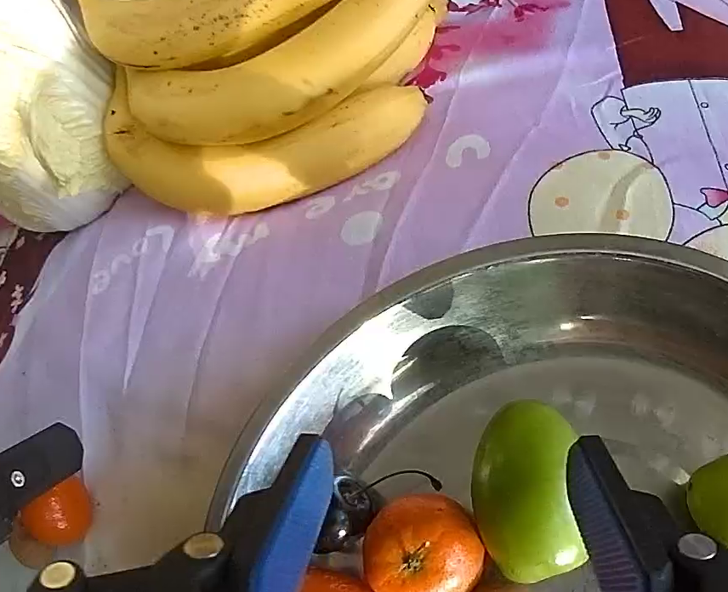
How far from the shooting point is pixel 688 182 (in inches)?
7.16

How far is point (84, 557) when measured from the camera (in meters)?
0.194

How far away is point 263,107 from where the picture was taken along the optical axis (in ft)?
0.698

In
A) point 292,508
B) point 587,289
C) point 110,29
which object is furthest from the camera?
point 110,29

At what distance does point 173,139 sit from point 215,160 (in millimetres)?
23

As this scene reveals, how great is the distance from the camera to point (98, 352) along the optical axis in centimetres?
23.9

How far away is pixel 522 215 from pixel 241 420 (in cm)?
13.7

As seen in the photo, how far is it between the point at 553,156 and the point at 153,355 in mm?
201

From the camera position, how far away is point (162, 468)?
20.3 centimetres

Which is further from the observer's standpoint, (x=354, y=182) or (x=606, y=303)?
(x=354, y=182)

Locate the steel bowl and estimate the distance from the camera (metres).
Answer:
(604,270), 0.154 metres

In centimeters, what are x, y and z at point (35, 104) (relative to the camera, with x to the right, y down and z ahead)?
(-15.2, -8.5, 19.1)

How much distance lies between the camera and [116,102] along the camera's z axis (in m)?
0.242

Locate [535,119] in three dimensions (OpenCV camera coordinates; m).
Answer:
(0.078, -0.083, 0.225)

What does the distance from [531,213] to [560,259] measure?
43mm

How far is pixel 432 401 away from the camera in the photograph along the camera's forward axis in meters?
0.178

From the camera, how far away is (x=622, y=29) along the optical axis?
239mm

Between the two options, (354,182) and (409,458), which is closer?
(409,458)
